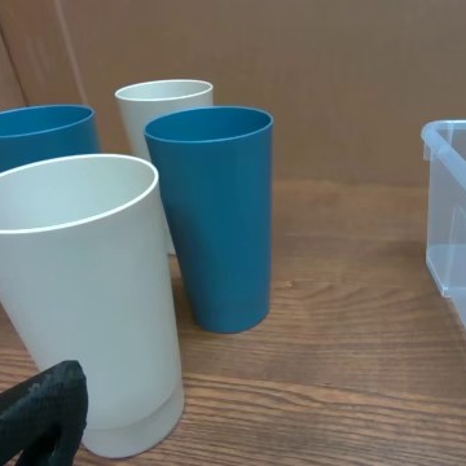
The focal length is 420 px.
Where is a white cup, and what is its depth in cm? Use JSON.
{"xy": [71, 201], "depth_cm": 24.2}
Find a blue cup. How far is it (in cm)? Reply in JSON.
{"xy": [210, 141], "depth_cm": 25.5}
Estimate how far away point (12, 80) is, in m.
0.61
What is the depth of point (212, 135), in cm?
33.5
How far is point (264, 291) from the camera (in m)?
0.35
